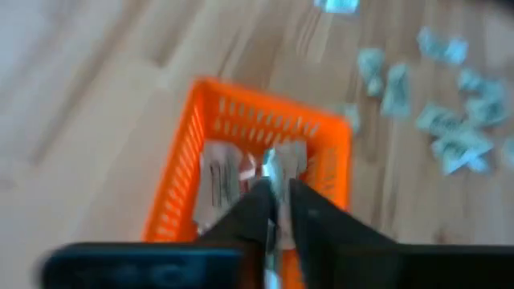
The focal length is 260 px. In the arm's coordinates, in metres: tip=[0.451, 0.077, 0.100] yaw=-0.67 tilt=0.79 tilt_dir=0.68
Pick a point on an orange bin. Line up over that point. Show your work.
Orange bin: pixel (246, 117)
Going straight down, the gripper lands at: (245, 224)
Error right in the image ≈ -0.006 m
Error up in the image ≈ 0.072 m
Image right, in the arm's axes = (cos(yaw), sin(yaw)) = (cos(-0.67), sin(-0.67)) = (0.784, -0.621)
Image up, in the arm's axes = (-sin(yaw), cos(yaw)) = (0.621, 0.784)
Move = error right × image right + error up × image up = -0.006 × (0.784, -0.621) + 0.072 × (0.621, 0.784) = (0.040, 0.060) m
Target = tip + move = (0.451, 0.077) + (0.040, 0.060) = (0.491, 0.137) m
Distance to move = √(0.040² + 0.060²) = 0.072 m
Already lined up (within 0.02 m)? 0.072 ≥ 0.02, so no
